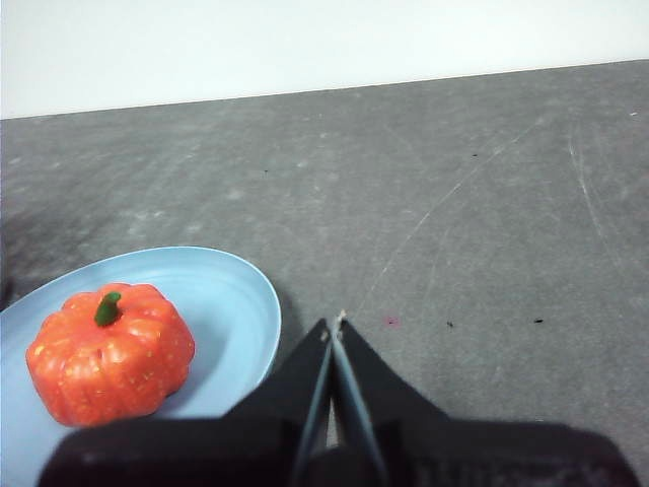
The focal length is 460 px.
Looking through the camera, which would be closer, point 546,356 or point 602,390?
point 602,390

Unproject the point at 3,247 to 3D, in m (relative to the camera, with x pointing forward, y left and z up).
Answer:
(0.422, 0.303, -0.005)

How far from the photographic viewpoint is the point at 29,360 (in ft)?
0.74

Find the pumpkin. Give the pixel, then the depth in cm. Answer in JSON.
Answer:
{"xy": [110, 351], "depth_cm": 22.1}

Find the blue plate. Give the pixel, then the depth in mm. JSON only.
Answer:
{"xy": [248, 305], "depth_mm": 311}

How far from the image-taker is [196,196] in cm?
47.0

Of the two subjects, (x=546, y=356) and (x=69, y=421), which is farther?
(x=546, y=356)

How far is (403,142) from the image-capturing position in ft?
1.72

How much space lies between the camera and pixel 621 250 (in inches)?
12.78

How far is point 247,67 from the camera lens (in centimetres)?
72.6

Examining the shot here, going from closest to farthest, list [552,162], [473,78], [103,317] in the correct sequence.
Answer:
1. [103,317]
2. [552,162]
3. [473,78]

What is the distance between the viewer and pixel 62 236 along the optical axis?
0.43 metres

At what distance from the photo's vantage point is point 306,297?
1.058ft

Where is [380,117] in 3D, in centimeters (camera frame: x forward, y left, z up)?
(59.9, -6.3, 16.4)

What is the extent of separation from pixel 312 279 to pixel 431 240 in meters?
0.10

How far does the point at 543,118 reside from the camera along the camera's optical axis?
53.4 cm

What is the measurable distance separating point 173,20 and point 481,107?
47.1cm

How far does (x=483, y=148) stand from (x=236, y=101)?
1.362 ft

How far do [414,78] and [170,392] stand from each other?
2.023 ft
